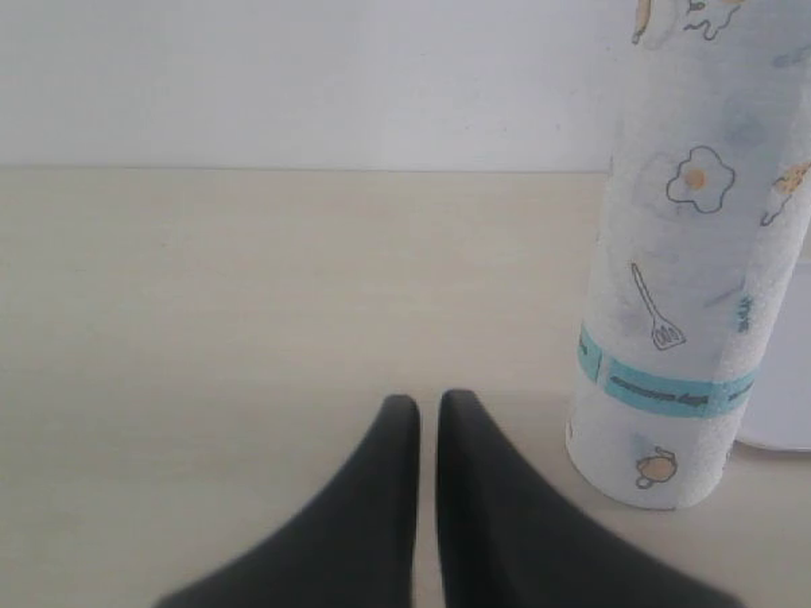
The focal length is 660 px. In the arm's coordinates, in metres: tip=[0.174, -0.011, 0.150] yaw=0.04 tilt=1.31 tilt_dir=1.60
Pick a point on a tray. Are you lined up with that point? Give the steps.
Tray: at (810, 363)
Going straight down, the gripper lands: below the picture
Gap right in the picture ≈ 0.244 m
Gap up in the picture ≈ 0.236 m
Picture right, in the arm's axes = (cos(yaw), sin(yaw)) = (cos(0.04), sin(0.04)) = (0.999, 0.040)
Picture up, in the arm's axes = (-sin(yaw), cos(yaw)) = (-0.040, 0.999)
Move = gap right × picture right + gap up × picture up = 0.244 × (0.999, 0.040) + 0.236 × (-0.040, 0.999) = (0.234, 0.246) m
Goal = tip + move = (0.174, -0.011) + (0.234, 0.246) = (0.408, 0.235) m
Length of the move = √(0.234² + 0.246²) = 0.340 m
Lined up (within 0.02 m)? 0.340 ≥ 0.02, so no
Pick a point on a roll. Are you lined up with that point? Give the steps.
Roll: at (689, 270)
Going straight down, the gripper lands: below the picture
Gap right in the picture ≈ 0.103 m
Gap up in the picture ≈ 0.138 m
Picture right, in the arm's axes = (cos(yaw), sin(yaw)) = (cos(0.04), sin(0.04)) = (0.999, 0.040)
Picture up, in the arm's axes = (-sin(yaw), cos(yaw)) = (-0.040, 0.999)
Move = gap right × picture right + gap up × picture up = 0.103 × (0.999, 0.040) + 0.138 × (-0.040, 0.999) = (0.097, 0.142) m
Goal = tip + move = (0.174, -0.011) + (0.097, 0.142) = (0.271, 0.131) m
Length of the move = √(0.097² + 0.142²) = 0.172 m
Lined up (within 0.02 m)? 0.172 ≥ 0.02, so no
